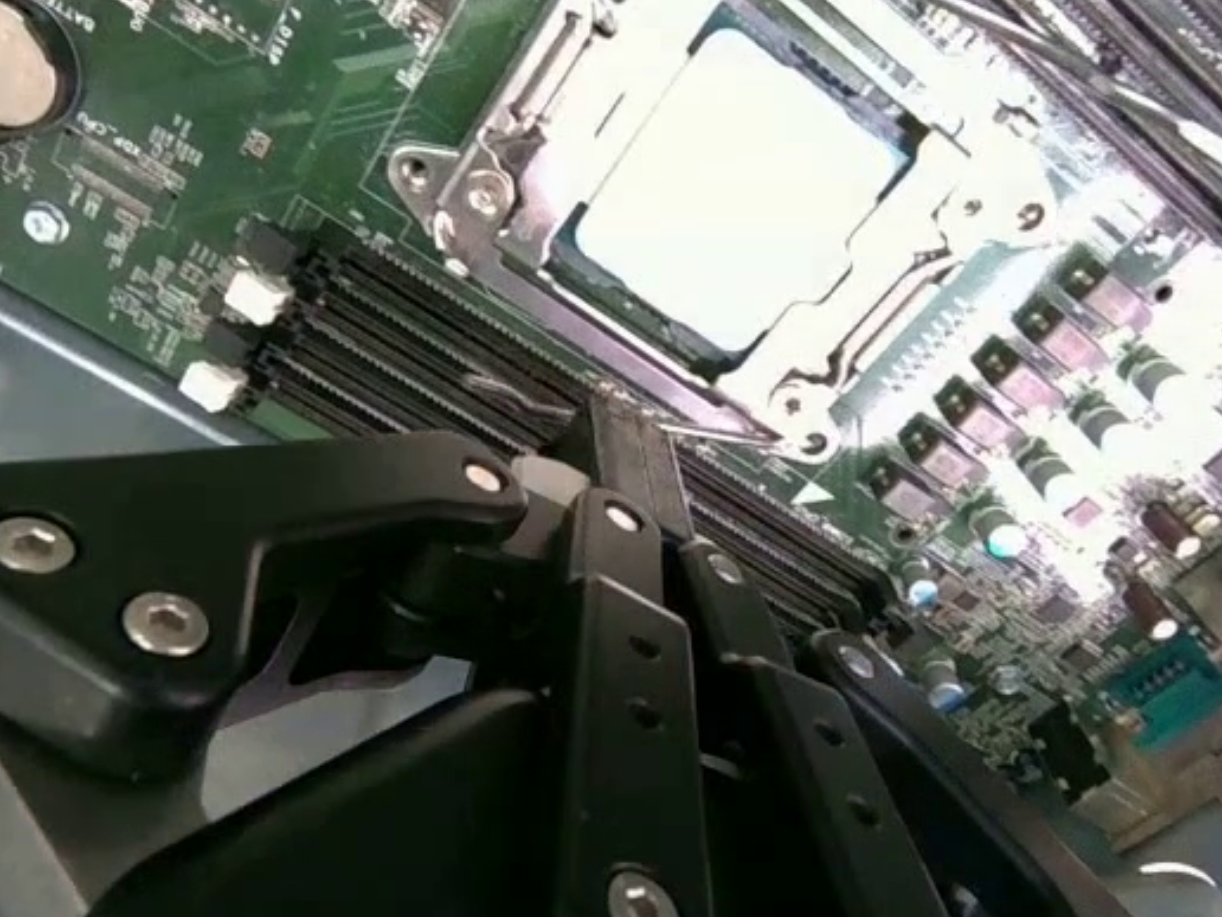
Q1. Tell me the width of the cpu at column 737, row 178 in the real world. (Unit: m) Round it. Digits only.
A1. 0.04

